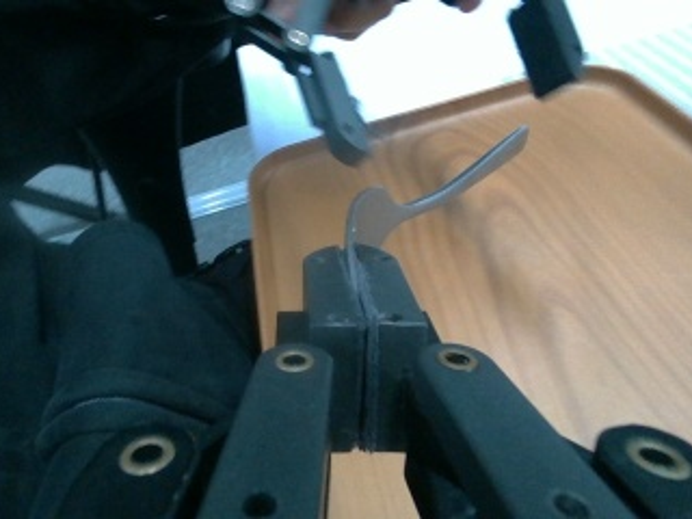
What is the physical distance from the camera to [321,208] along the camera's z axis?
0.306 meters

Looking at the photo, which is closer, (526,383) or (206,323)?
(526,383)

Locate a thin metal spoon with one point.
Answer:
(431, 195)

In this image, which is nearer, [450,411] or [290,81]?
[450,411]

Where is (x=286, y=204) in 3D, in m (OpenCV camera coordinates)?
(-0.041, -0.037, 0.315)

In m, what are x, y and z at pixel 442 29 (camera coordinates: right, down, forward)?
(0.087, -0.210, 0.436)

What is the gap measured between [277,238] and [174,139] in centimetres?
21.5

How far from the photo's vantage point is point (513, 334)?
0.745ft

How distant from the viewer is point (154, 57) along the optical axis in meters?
0.279

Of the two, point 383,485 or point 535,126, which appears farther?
point 535,126

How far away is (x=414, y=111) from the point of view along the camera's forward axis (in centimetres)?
34.0

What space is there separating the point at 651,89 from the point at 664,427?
0.219m

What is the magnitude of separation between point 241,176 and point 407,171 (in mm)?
1212

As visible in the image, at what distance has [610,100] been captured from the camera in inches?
12.79

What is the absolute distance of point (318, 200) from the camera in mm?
312

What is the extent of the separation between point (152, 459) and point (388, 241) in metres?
0.228

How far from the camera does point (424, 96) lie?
374 mm

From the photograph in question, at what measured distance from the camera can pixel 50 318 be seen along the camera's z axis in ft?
0.773
